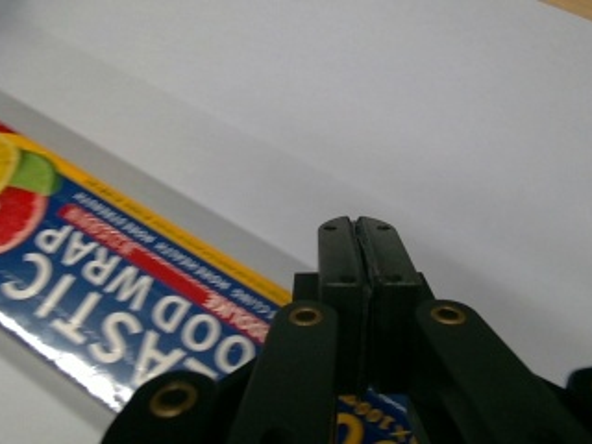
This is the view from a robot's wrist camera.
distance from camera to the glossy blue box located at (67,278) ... 0.16 metres
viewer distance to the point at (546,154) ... 0.19 metres
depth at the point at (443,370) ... 0.06 metres
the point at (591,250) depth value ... 0.18 metres
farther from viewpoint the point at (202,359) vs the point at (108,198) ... the point at (108,198)
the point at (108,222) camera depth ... 0.17 metres
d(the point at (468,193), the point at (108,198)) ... 0.16 metres
